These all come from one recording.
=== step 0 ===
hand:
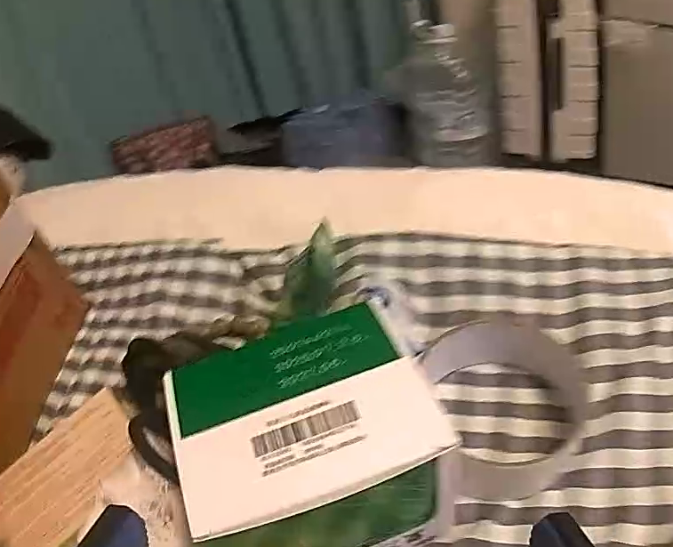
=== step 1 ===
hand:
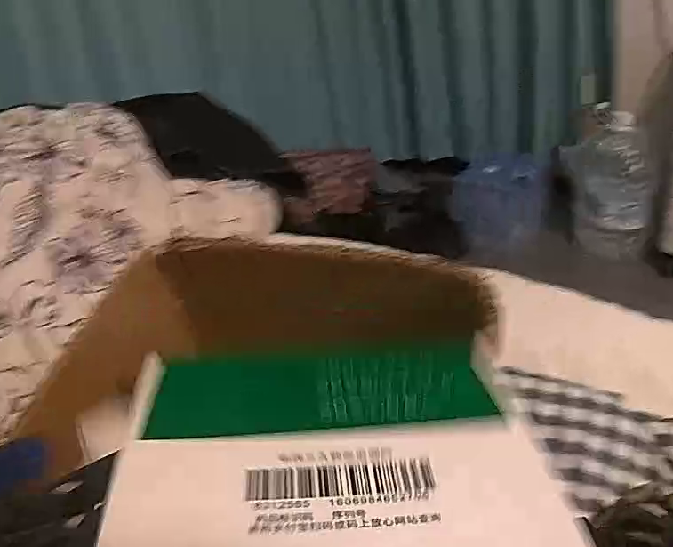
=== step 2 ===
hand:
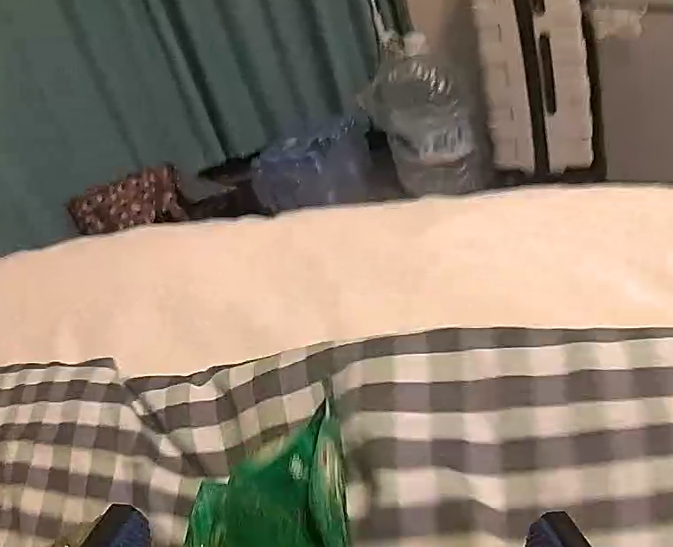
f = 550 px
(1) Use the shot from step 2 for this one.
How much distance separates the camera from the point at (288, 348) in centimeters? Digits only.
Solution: 20.5
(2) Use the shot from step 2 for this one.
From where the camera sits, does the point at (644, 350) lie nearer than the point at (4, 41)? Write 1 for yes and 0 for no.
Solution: 1
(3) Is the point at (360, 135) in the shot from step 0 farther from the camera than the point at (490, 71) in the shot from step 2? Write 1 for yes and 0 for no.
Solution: 1
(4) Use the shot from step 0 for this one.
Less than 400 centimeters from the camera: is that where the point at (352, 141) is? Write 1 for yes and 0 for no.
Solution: 1
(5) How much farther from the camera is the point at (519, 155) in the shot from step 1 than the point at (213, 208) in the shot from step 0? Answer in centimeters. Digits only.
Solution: 139.6
